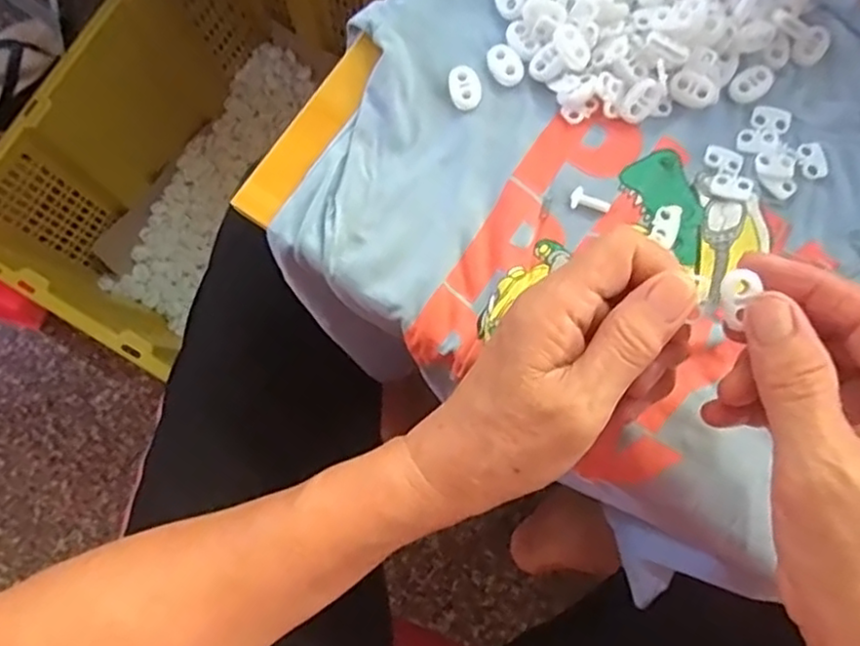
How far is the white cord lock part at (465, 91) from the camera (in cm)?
34.2
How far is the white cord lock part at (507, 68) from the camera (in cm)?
34.4
